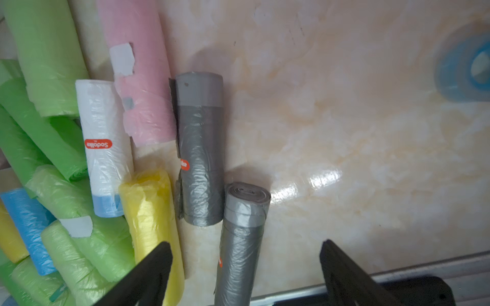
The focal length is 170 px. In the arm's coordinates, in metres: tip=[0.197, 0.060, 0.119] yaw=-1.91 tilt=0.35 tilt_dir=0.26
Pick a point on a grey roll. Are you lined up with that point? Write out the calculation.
Grey roll: pixel (247, 202)
Going straight down, the gripper lands at: (263, 182)
Gap right in the picture ≈ -0.012 m
Gap up in the picture ≈ -0.007 m
Picture right, in the arm's axes = (cos(yaw), sin(yaw)) = (cos(-1.91), sin(-1.91)) = (-0.333, -0.943)
Picture up, in the arm's axes = (-sin(yaw), cos(yaw)) = (0.943, -0.333)
Move = gap right · picture right + gap up · picture up = -0.012 · (-0.333, -0.943) + (-0.007) · (0.943, -0.333) = (-0.003, 0.014) m
New position = tip + move = (0.197, 0.060) + (-0.003, 0.014) = (0.194, 0.074) m
Length of the move = √((-0.003)² + 0.014²) = 0.014 m
Lined up (within 0.02 m)? 0.014 < 0.02, so yes
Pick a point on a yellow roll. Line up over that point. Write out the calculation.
Yellow roll: pixel (147, 201)
Going straight down, the gripper lands at: (263, 182)
Gap right in the picture ≈ -0.120 m
Gap up in the picture ≈ -0.014 m
Picture right, in the arm's axes = (cos(yaw), sin(yaw)) = (cos(-1.91), sin(-1.91)) = (-0.333, -0.943)
Picture up, in the arm's axes = (-sin(yaw), cos(yaw)) = (0.943, -0.333)
Move = gap right · picture right + gap up · picture up = -0.120 · (-0.333, -0.943) + (-0.014) · (0.943, -0.333) = (0.027, 0.118) m
New position = tip + move = (0.197, 0.060) + (0.027, 0.118) = (0.224, 0.178) m
Length of the move = √(0.027² + 0.118²) = 0.121 m
Lined up before the move (within 0.02 m)? 0.121 ≥ 0.02, so no
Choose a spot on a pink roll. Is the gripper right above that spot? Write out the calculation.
Pink roll: pixel (130, 20)
Going straight down, the gripper lands at: (263, 182)
Gap right in the picture ≈ -0.109 m
Gap up in the picture ≈ 0.144 m
Picture right, in the arm's axes = (cos(yaw), sin(yaw)) = (cos(-1.91), sin(-1.91)) = (-0.333, -0.943)
Picture up, in the arm's axes = (-sin(yaw), cos(yaw)) = (0.943, -0.333)
Move = gap right · picture right + gap up · picture up = -0.109 · (-0.333, -0.943) + 0.144 · (0.943, -0.333) = (0.172, 0.055) m
New position = tip + move = (0.197, 0.060) + (0.172, 0.055) = (0.369, 0.115) m
Length of the move = √(0.172² + 0.055²) = 0.181 m
Lined up (within 0.02 m)? 0.181 ≥ 0.02, so no
